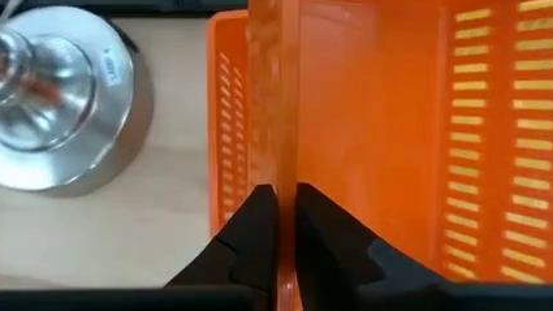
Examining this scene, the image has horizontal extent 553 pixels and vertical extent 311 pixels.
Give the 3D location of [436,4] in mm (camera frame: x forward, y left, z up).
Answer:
(176, -66, 63)

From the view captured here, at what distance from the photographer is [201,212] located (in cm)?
27.6

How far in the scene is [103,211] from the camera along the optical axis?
0.28m

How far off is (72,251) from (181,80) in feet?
0.46

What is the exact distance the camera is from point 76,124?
0.831 ft

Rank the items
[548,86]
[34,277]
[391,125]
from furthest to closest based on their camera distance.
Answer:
[34,277], [391,125], [548,86]

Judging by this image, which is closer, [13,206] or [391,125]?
[391,125]

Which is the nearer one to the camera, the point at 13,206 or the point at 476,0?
the point at 476,0

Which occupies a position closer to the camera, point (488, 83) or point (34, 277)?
point (488, 83)

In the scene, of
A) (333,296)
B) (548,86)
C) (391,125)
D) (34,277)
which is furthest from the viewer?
(34,277)

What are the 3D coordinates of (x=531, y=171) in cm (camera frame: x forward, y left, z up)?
(15.7, -9.0, -0.5)

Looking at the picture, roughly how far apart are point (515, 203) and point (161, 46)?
0.24 metres

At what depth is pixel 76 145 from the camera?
0.839 feet

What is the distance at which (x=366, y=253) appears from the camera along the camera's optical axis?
2.80 inches

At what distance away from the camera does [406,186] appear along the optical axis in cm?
18.1

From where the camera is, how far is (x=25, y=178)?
256 mm

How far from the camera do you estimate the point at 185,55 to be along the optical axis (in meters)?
0.30

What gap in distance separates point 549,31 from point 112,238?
0.26 m

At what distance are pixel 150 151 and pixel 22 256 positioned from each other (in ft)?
0.37

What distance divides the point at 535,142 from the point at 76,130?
239mm

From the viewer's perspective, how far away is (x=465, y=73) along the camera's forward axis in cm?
17.5

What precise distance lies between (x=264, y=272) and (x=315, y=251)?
1.6 cm

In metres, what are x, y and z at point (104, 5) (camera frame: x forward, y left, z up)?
(0.294, 0.126, 0.110)
